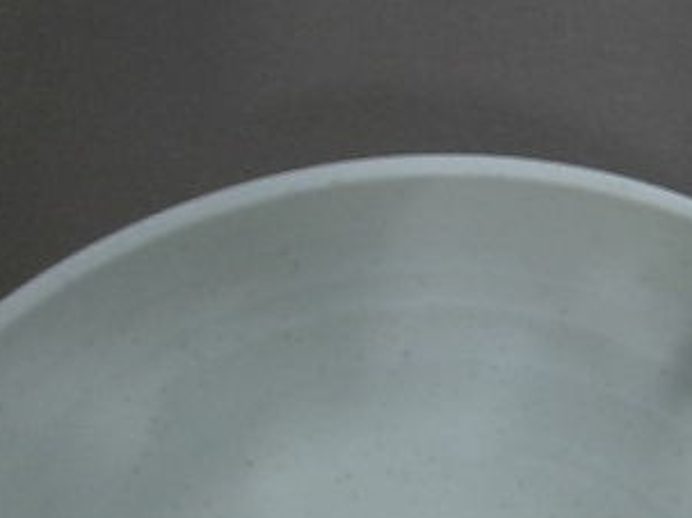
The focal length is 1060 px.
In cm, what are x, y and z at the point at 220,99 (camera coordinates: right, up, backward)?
(-2.0, 2.5, -17.4)

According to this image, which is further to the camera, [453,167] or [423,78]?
[423,78]

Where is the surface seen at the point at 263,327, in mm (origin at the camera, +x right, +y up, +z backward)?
(-12, -10, -158)

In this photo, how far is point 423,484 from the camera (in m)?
0.17

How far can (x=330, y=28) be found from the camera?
0.579 ft

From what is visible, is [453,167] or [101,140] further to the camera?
[101,140]

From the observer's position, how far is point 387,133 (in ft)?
0.57

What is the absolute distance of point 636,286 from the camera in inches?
6.19

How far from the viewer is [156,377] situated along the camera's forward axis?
15.6cm

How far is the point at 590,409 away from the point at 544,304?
20mm

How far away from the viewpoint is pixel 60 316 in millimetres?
146

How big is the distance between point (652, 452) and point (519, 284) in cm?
3.6

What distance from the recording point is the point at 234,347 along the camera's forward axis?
0.16 m

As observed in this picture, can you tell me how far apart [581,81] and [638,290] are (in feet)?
0.13

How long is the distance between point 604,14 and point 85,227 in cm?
9.1

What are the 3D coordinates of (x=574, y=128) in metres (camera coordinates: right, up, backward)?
(0.038, 0.022, -0.177)

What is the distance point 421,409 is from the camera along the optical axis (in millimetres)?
165

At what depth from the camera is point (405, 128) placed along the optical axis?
0.17 metres
